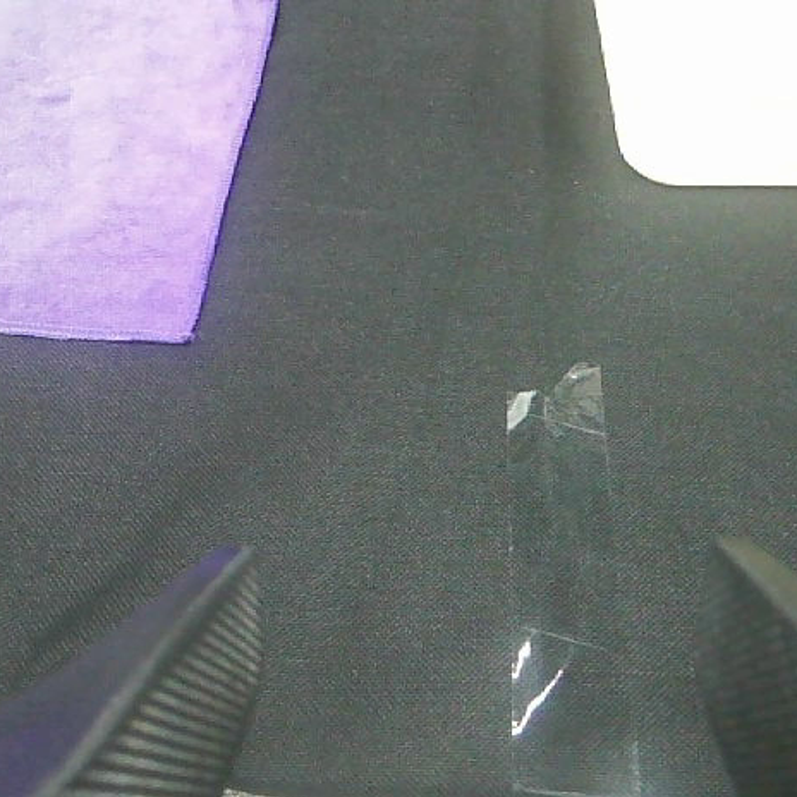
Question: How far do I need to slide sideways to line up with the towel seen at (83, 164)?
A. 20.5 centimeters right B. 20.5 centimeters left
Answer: B.

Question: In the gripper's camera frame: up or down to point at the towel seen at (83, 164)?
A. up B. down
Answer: A.

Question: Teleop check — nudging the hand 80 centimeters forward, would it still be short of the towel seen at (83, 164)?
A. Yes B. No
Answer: B.

